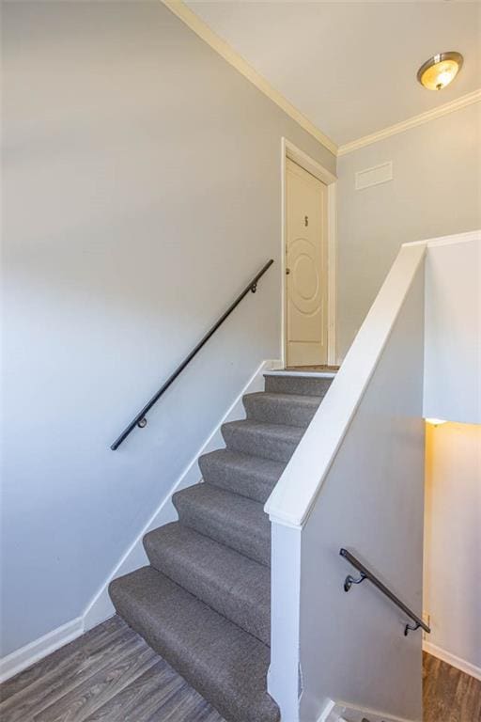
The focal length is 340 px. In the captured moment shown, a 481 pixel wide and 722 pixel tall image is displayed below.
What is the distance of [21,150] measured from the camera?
149 centimetres

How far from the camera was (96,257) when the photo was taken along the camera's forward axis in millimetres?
1754

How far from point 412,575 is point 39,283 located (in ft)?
8.06

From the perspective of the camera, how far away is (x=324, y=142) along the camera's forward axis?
3.54 m

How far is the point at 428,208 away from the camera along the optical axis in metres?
3.21

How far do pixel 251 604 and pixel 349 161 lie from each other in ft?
13.4

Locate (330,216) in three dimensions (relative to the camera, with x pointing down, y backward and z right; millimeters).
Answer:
(-1608, -3809, 1000)

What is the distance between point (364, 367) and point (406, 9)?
2.49m

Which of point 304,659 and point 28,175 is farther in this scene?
point 28,175

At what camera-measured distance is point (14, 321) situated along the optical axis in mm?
1478

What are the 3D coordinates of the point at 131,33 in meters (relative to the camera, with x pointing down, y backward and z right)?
(-1.84, -1.92, -0.61)

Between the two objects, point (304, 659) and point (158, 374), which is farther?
point (158, 374)

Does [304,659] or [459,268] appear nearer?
[304,659]

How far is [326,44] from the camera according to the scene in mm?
2451

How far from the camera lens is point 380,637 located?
1564 mm

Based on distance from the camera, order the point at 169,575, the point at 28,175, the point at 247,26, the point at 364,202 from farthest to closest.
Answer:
1. the point at 364,202
2. the point at 247,26
3. the point at 169,575
4. the point at 28,175

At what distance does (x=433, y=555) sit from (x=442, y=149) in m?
3.64

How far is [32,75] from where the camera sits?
153 centimetres

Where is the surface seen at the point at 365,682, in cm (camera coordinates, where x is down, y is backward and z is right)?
(135, -144, 53)

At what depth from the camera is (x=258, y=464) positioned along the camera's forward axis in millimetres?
2080

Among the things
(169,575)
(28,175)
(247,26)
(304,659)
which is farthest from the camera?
(247,26)

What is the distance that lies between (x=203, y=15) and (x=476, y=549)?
4402 mm

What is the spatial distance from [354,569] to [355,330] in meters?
2.75
